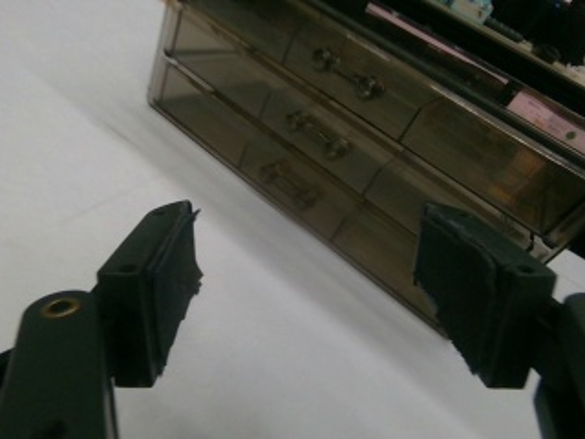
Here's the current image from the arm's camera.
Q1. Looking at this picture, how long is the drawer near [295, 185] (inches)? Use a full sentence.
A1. Along its longest axis, the drawer near [295, 185] measures 2.7 inches.

